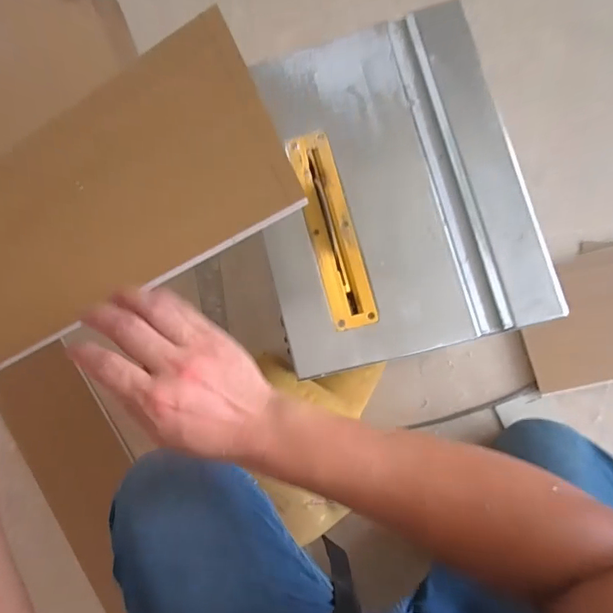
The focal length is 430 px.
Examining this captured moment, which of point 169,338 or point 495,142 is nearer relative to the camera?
point 169,338

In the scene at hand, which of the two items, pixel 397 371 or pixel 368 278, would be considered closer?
pixel 368 278

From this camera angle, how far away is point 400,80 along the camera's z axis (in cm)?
56.8

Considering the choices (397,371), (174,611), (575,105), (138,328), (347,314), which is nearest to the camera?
(138,328)

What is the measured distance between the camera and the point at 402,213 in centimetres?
53.1

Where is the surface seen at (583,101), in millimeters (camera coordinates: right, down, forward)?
(464, -341, 866)

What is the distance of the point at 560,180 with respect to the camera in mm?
840

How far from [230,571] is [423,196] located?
445mm

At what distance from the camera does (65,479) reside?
652mm

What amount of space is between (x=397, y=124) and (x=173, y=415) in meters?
0.445

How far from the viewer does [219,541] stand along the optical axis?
1.114 ft

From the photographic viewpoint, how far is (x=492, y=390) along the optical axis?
2.533 feet

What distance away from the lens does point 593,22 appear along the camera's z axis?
0.839 metres

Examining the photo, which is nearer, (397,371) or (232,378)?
(232,378)

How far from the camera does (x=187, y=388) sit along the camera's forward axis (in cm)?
27.2

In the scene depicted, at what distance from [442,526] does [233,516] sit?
17.6 centimetres

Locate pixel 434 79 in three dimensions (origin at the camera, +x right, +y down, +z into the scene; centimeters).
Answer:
(14.2, -26.0, 56.6)

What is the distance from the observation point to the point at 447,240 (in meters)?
0.526

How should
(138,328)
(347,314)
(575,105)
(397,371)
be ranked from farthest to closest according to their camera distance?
(575,105) → (397,371) → (347,314) → (138,328)

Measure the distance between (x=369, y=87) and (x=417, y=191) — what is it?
0.144 meters

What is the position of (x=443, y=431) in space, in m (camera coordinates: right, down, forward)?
(0.225, 0.217, 0.750)

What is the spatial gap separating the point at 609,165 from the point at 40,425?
1063mm

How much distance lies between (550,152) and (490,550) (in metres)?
0.771
